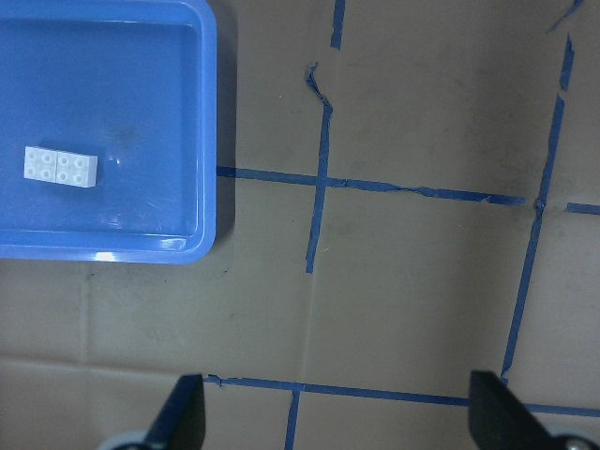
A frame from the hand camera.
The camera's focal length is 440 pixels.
[INFO] EE-frame delta to the white block at (40, 159): left by 10.9 inches, up by 3.6 inches, forward by 11.5 inches
[INFO] the blue tray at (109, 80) forward distance from tips along the approach axis: 12.0 inches
[INFO] the blue tray side-to-side offset from the fingertips: left by 8.2 inches
